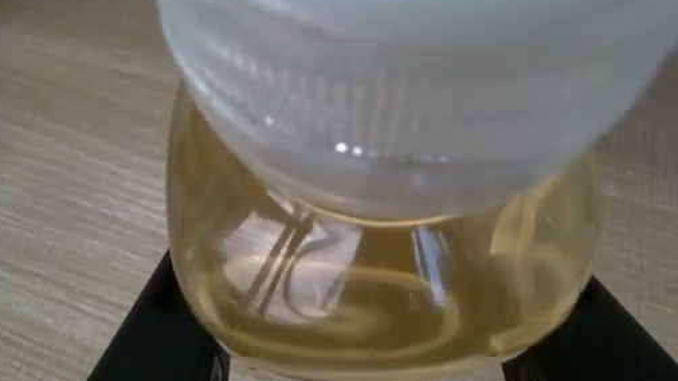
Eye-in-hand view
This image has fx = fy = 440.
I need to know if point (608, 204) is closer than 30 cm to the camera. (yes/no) yes
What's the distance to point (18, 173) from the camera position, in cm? 18.8 cm
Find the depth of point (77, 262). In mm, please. 173 mm
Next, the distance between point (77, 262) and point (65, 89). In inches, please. 3.7 in
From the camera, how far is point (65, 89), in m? 0.210 m
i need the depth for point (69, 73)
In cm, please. 21.5 cm
